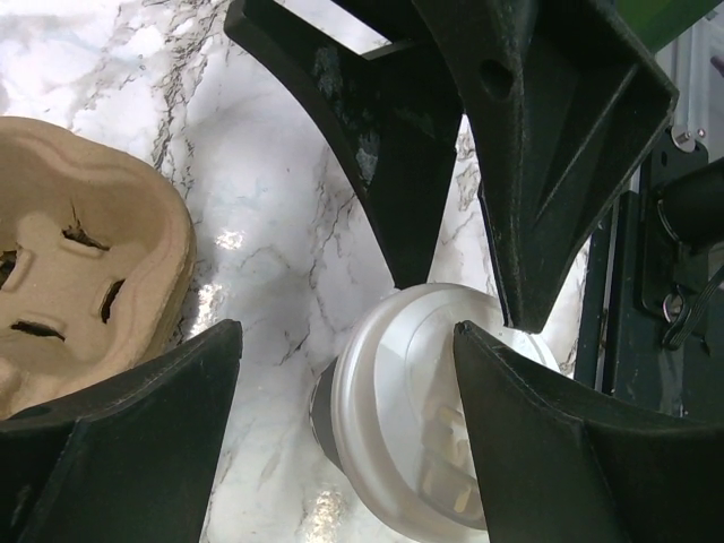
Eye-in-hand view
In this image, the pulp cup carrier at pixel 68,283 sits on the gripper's left.
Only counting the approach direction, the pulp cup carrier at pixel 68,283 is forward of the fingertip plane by 44 millimetres.
